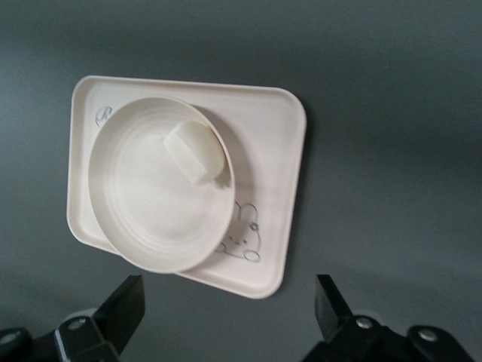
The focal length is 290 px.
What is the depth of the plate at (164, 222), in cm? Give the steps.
Actual size ~ 20.1 cm
Opposite edges: (161, 97), (161, 272)
Size in the image = 272 - 97 = 175 px
Depth = focal length * actual size / size in the image = 290 * 20.1 / 175 = 33.3 cm
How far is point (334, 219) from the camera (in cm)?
29.2
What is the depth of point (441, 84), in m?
0.251
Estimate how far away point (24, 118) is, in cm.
43.2
